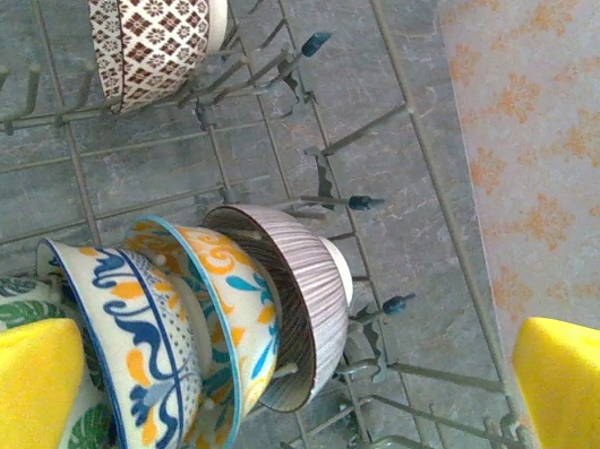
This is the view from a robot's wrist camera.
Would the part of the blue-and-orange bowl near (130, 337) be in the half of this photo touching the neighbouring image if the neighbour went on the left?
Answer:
yes
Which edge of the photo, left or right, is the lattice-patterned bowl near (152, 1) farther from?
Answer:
right
